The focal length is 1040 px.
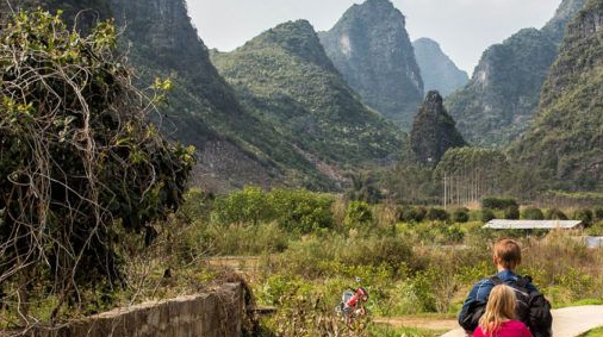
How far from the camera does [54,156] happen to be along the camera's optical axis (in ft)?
22.4

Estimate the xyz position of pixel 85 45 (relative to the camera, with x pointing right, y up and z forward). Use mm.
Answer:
(-1523, 862, 7310)

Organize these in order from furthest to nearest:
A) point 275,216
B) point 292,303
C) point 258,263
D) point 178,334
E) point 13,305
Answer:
point 275,216, point 258,263, point 292,303, point 178,334, point 13,305

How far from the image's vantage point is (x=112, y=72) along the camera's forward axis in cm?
738

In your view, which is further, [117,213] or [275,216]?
[275,216]

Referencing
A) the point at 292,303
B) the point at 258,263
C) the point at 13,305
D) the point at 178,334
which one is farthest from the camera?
the point at 258,263

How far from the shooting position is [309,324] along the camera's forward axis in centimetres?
1630

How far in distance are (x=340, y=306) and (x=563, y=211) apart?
2303 inches

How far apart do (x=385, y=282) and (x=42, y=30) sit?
75.2ft

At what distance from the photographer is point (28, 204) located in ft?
21.8

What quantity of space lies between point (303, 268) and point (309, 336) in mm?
14742

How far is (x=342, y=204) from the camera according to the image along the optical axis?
48.6m

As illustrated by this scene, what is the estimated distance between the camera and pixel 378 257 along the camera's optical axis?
32170 millimetres

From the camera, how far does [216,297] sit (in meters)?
10.9

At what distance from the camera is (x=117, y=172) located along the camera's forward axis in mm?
7293

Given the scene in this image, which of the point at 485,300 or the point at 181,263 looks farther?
the point at 181,263

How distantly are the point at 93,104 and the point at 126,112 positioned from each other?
328 mm

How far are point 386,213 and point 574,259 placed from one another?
12.7 metres

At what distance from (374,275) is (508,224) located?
28.9 metres

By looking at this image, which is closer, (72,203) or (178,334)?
(72,203)

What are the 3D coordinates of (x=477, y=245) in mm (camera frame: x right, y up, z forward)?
(6136, -2712, 36158)

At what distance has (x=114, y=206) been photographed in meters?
7.17

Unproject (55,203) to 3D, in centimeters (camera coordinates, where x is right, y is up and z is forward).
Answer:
(-163, -23, 685)
